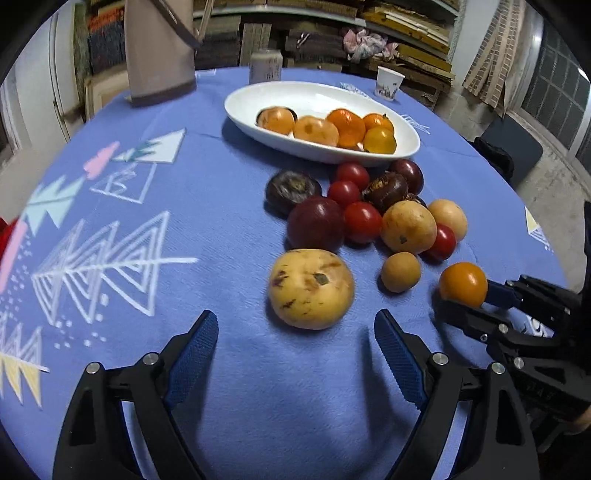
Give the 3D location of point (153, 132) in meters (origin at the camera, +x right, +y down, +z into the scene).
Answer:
(-0.205, -0.171, 0.246)

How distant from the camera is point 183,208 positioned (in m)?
0.169

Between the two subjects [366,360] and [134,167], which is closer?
[366,360]

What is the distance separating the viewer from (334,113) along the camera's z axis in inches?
8.24

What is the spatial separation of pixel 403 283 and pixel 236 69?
675mm

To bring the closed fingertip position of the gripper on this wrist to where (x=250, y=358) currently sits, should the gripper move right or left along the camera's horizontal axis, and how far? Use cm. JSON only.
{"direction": "left", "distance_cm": 2.5}

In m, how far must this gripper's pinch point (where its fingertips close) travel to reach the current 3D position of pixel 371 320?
0.049

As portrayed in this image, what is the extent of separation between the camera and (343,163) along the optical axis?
0.190m

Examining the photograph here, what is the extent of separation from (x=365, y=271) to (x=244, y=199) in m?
0.111

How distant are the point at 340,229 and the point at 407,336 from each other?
77 millimetres

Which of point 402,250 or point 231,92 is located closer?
point 402,250

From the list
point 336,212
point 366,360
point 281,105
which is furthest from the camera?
point 281,105

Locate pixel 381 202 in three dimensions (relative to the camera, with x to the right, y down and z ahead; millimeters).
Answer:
(65, -37, 163)

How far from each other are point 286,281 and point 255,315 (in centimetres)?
3.7

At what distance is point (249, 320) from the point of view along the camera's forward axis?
125mm

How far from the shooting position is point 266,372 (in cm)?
10.9

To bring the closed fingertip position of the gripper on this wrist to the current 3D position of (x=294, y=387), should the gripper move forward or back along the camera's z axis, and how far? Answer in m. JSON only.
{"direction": "back", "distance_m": 0.025}

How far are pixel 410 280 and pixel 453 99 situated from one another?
6.284 ft

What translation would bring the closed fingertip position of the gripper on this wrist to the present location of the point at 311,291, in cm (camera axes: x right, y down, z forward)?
(0.7, -1.6, -2.7)

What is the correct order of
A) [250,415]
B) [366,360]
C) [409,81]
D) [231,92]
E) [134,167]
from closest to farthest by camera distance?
[250,415], [366,360], [134,167], [231,92], [409,81]

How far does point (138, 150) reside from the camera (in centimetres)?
21.8

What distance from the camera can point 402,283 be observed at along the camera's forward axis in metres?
0.133

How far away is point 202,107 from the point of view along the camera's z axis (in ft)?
0.986

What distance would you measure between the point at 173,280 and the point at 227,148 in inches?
6.34

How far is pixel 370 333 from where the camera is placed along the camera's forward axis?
0.421 feet

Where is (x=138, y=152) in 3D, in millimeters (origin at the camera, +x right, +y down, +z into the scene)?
(-200, -125, 215)
